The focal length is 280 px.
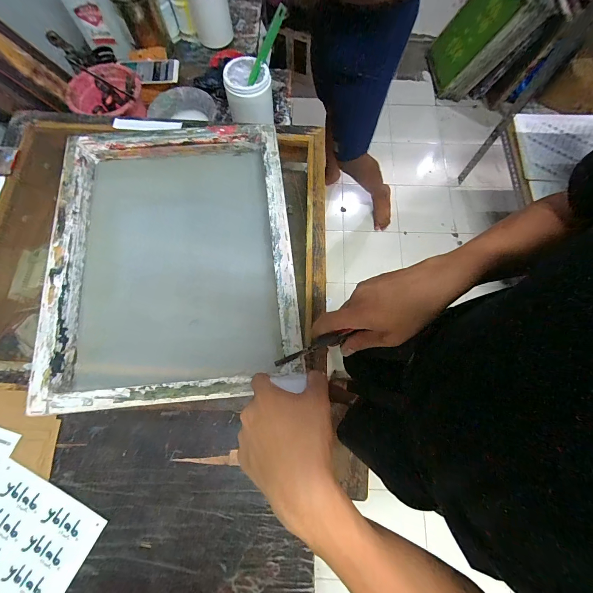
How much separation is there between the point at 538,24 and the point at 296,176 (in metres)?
1.64

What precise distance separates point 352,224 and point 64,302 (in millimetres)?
1365

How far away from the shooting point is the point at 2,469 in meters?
0.50

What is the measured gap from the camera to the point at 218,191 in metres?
0.52

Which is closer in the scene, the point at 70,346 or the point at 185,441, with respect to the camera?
the point at 70,346

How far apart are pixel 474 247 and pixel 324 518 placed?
0.30 m

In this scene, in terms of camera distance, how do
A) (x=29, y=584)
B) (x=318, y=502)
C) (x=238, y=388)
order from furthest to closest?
(x=29, y=584) → (x=238, y=388) → (x=318, y=502)

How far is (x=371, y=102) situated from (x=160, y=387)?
3.667 feet

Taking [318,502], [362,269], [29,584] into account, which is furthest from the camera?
[362,269]

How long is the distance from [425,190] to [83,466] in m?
1.74

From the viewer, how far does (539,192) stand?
112.4 centimetres

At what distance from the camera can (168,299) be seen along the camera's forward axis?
0.45 metres

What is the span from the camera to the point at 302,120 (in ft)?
4.33

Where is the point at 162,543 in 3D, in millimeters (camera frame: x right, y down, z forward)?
(-226, 417, 478)

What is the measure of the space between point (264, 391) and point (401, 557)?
0.17 meters

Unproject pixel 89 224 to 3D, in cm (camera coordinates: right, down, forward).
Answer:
(-34.4, -11.9, 46.9)

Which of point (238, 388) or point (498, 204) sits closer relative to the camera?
point (238, 388)

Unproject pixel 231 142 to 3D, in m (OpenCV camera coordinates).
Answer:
(-0.115, -0.271, 0.499)

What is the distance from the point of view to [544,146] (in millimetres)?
1161

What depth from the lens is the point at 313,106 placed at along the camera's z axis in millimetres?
1261

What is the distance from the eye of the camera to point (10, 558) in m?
0.47

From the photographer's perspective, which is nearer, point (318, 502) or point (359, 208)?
point (318, 502)

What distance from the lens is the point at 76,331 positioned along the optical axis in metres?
0.42
